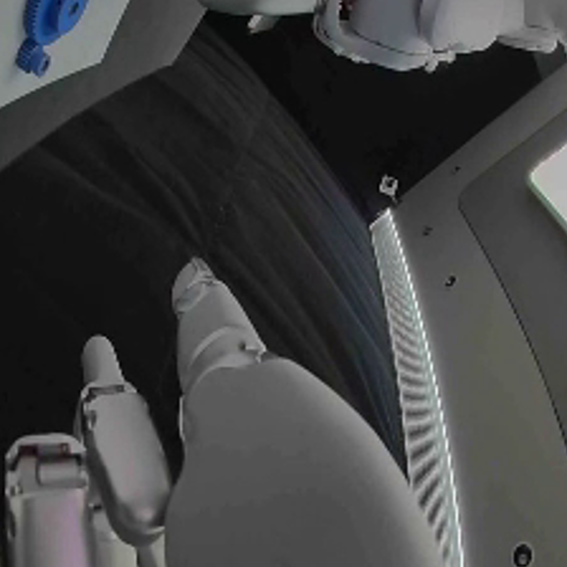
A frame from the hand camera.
Judge whether the spot at pixel (x=459, y=441) lies more than 0.7 m away from the camera. (yes/no) Answer: yes
How far away from the viewer does the spot at pixel (x=487, y=527) sit in m? Answer: 1.25
the spot at pixel (x=472, y=282) further from lens than the spot at pixel (x=386, y=208)
(yes/no) Answer: no
I want to know how far the spot at pixel (x=441, y=302) is from the camera. (in m) Answer: 2.32
Estimate how far from the lens the spot at pixel (x=487, y=327) is. (in m) Answer: 1.93
